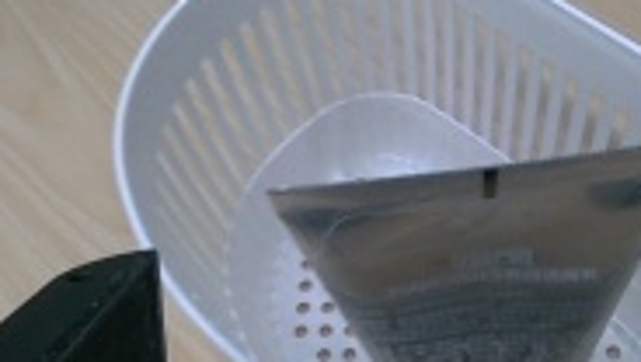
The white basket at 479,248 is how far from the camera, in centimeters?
Approximately 13 cm.
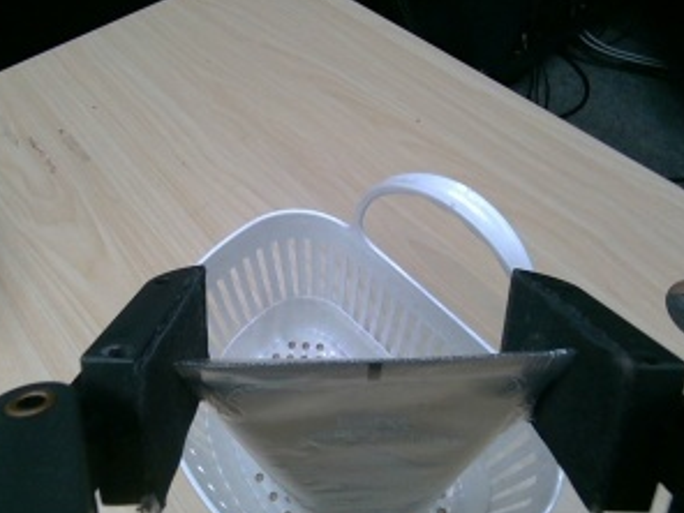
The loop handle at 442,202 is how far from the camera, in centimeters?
Approximately 16 cm.
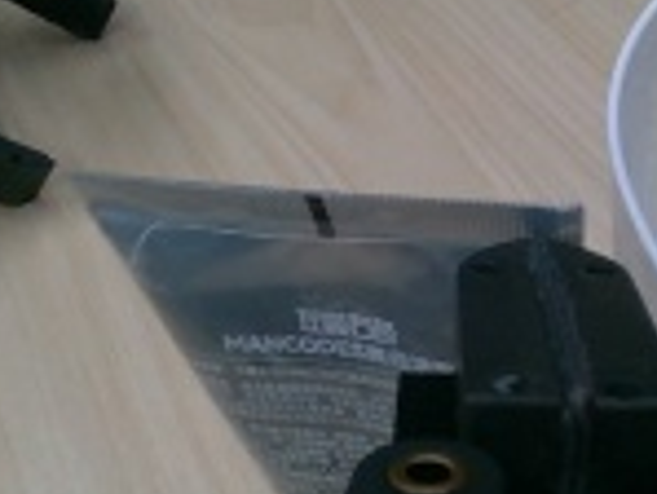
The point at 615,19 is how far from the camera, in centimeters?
Approximately 33 cm.
